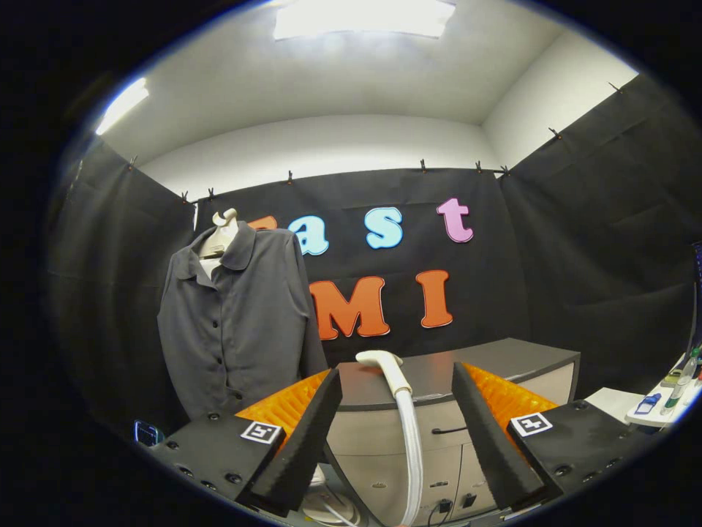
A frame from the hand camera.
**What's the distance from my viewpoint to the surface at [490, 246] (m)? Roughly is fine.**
1.14 m, roughly.

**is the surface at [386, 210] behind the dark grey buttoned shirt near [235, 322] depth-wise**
yes

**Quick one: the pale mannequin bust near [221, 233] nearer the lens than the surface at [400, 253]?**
yes

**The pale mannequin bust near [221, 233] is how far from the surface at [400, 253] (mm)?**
Roughly 843 mm.

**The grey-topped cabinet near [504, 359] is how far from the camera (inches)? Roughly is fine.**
Looks like 17 in.

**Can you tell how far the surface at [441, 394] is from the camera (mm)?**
Around 349 mm.

